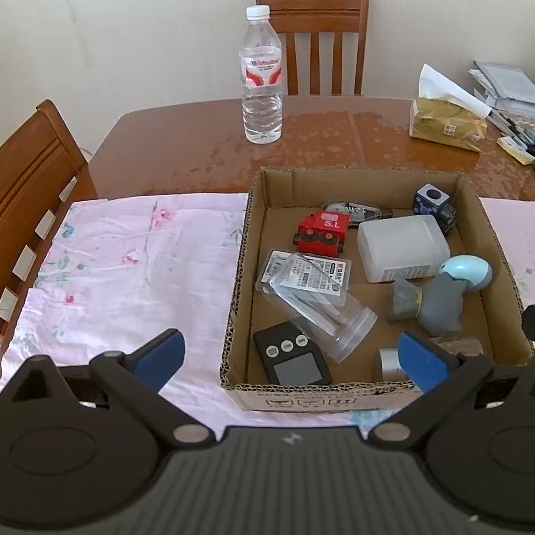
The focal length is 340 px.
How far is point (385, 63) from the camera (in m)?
1.15
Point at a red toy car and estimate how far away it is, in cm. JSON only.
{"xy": [321, 231], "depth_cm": 35.6}
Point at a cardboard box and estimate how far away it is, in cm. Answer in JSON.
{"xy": [250, 219], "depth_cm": 33.1}
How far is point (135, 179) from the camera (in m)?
0.49
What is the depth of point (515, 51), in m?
1.02
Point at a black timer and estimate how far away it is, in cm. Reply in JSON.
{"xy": [294, 359], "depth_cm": 28.8}
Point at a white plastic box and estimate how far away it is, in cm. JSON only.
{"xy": [401, 245], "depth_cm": 32.4}
